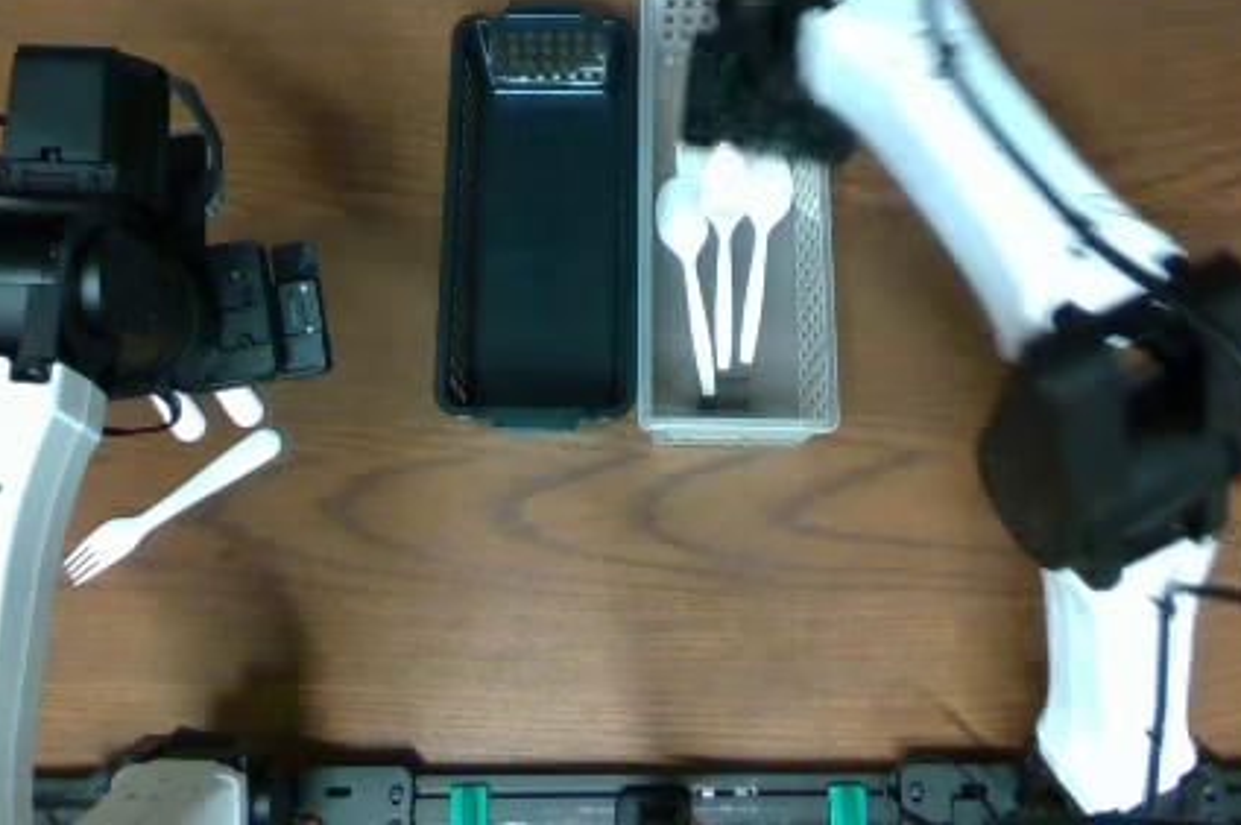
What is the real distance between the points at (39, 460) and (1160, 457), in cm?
41.2
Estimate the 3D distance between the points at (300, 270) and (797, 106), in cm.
27.5
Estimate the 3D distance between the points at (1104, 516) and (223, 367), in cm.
38.5
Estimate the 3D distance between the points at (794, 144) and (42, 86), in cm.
41.4
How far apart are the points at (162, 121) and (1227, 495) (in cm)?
45.7
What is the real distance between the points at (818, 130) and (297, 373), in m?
0.325
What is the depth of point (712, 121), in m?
0.762
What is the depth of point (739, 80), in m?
0.726
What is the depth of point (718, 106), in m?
0.764
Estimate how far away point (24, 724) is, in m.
0.431
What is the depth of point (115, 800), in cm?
63.6
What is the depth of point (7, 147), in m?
0.505
